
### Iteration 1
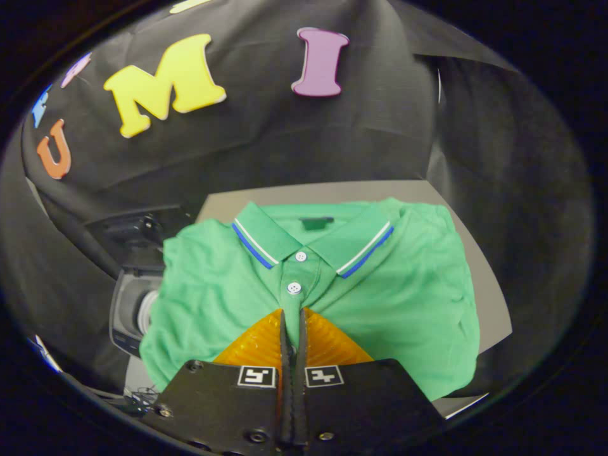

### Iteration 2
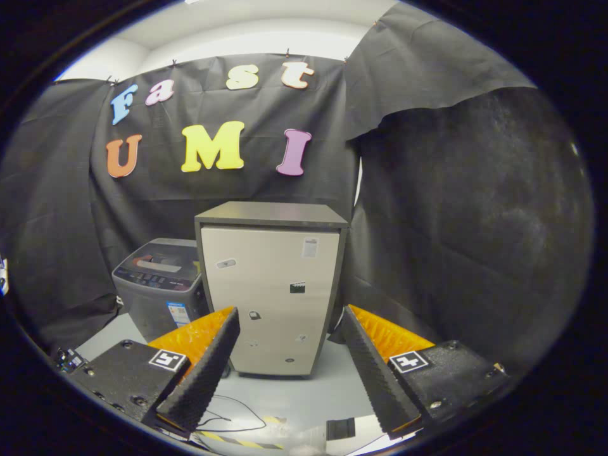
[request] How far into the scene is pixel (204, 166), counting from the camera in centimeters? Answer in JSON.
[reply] {"estimate_cm": 96.4}
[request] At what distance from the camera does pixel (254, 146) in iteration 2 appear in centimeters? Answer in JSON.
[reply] {"estimate_cm": 97.6}
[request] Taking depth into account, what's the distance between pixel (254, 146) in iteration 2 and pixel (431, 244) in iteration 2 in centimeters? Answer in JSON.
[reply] {"estimate_cm": 96.2}
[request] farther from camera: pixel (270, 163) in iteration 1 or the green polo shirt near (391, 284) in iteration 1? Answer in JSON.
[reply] {"estimate": "pixel (270, 163) in iteration 1"}
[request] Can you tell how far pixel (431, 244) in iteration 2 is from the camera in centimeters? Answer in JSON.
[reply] {"estimate_cm": 56.5}
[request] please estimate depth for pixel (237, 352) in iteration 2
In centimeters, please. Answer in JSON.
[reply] {"estimate_cm": 62.0}
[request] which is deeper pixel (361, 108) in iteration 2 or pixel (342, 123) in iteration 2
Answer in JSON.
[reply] {"estimate": "pixel (342, 123) in iteration 2"}
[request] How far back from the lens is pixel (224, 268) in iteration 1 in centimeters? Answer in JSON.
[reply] {"estimate_cm": 17.2}
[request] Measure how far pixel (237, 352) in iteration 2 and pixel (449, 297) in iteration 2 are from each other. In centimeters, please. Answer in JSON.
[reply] {"estimate_cm": 78.9}
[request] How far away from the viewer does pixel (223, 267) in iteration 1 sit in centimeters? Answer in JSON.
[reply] {"estimate_cm": 17.2}
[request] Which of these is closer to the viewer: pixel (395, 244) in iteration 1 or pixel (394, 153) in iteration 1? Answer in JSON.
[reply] {"estimate": "pixel (395, 244) in iteration 1"}
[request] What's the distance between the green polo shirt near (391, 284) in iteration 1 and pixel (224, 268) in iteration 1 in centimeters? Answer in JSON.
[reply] {"estimate_cm": 14.5}
